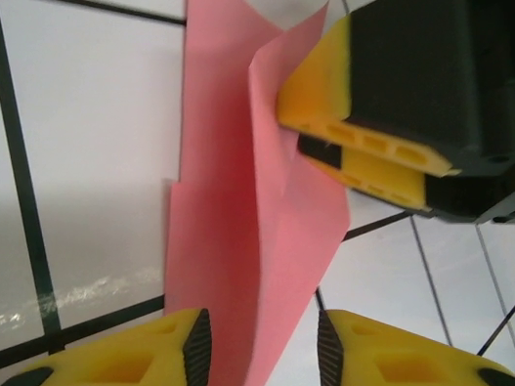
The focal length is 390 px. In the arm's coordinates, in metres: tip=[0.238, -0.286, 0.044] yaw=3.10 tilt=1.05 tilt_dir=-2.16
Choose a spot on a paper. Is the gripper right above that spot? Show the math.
Paper: pixel (229, 267)
Spot straight below the gripper: (183, 329)
Offset right in the picture: about 0.016 m
Offset up in the picture: about 0.021 m
Picture right, in the arm's axes = (cos(yaw), sin(yaw)) = (cos(3.10), sin(3.10)) = (-0.999, 0.042)
Picture up, in the arm's axes = (-sin(yaw), cos(yaw)) = (-0.042, -0.999)
Move = offset right * picture right + offset up * picture up = 0.016 * (-0.999, 0.042) + 0.021 * (-0.042, -0.999) = (-0.017, -0.020) m
Goal = tip + move = (0.238, -0.286) + (-0.017, -0.020) = (0.221, -0.306) m
Length of the move = sqrt((-0.017)^2 + (-0.020)^2) = 0.026 m
Lined up (within 0.02 m)? 0.026 >= 0.02, so no
